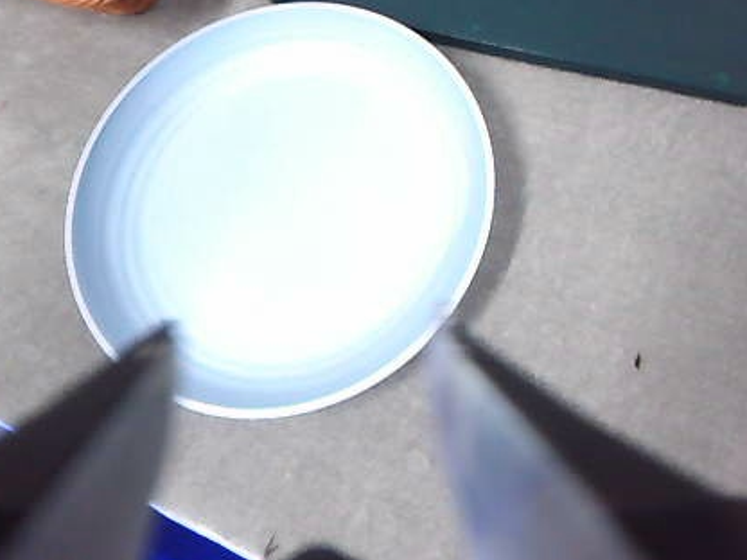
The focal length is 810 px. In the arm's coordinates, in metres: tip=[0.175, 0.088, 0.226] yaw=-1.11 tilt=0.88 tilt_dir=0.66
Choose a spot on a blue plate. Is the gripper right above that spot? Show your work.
Blue plate: pixel (279, 201)
Going straight down, the gripper lands at: (436, 521)
Gap right in the image: about -0.064 m
Gap up in the image: about 0.141 m
Image right, in the arm's axes = (cos(yaw), sin(yaw)) = (cos(-1.11), sin(-1.11)) = (0.445, -0.896)
Image up, in the arm's axes = (-sin(yaw), cos(yaw)) = (0.896, 0.445)
Move = gap right * image right + gap up * image up = -0.064 * (0.445, -0.896) + 0.141 * (0.896, 0.445) = (0.098, 0.120) m
Target = tip + move = (0.175, 0.088) + (0.098, 0.120) = (0.273, 0.208) m
Length of the move = sqrt(0.098^2 + 0.120^2) = 0.155 m
Lined up (within 0.02 m)? 0.155 >= 0.02, so no
